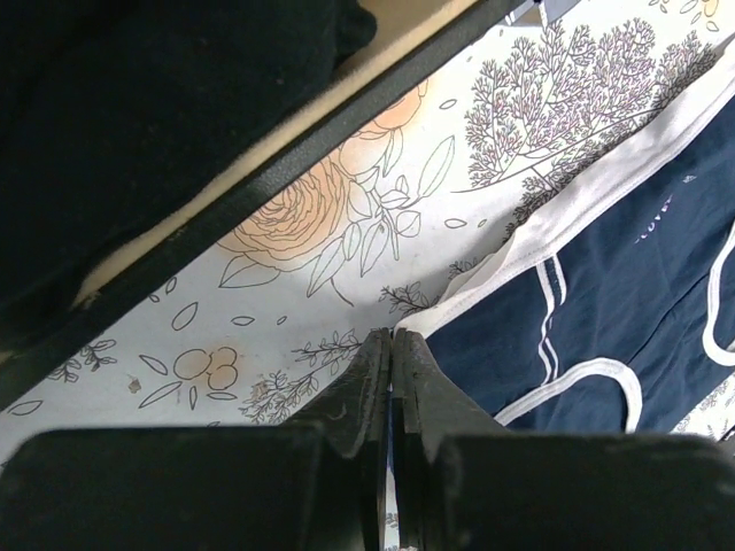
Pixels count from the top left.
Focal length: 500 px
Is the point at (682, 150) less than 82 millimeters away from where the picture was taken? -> nope
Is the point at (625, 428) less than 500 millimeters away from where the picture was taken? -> yep
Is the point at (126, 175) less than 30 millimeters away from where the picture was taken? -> nope
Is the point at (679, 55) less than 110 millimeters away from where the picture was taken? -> nope
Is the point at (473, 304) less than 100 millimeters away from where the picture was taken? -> nope
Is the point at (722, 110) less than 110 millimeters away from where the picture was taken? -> nope
